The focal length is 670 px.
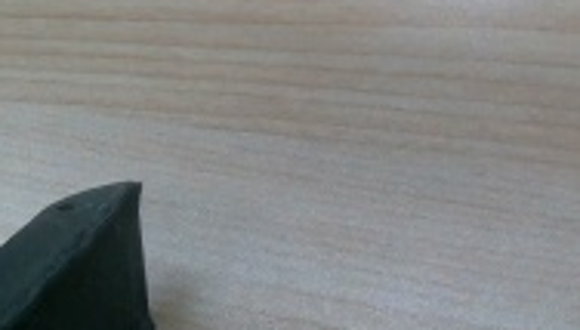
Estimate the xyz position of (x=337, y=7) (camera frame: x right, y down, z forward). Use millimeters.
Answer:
(10, -31, 134)

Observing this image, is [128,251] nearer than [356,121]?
Yes

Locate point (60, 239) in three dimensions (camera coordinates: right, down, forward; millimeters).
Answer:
(-25, 8, 75)

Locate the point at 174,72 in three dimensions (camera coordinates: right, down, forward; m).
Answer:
(-0.021, -0.017, 0.130)

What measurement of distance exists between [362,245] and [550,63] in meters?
0.051

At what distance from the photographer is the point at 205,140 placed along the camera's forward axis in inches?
4.79

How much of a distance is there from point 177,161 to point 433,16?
0.057 m

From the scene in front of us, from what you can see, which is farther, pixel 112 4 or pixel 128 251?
pixel 112 4

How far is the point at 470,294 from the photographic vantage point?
0.103 meters

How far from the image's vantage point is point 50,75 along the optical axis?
0.132m

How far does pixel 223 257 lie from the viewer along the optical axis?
0.110 metres

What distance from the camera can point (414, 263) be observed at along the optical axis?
106 millimetres

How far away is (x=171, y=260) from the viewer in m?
0.111

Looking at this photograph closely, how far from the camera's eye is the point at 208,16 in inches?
5.34

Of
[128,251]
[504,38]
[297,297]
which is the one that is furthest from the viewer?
[504,38]

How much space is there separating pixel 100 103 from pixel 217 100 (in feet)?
0.071

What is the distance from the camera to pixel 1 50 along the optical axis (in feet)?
0.446

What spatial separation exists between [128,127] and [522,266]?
7.3cm

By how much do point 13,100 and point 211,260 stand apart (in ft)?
0.167

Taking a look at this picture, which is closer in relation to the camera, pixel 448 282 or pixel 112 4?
pixel 448 282

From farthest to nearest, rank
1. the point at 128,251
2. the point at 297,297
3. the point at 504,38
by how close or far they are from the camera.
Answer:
the point at 504,38, the point at 297,297, the point at 128,251

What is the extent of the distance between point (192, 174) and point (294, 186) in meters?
0.018

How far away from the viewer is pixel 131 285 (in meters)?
0.085
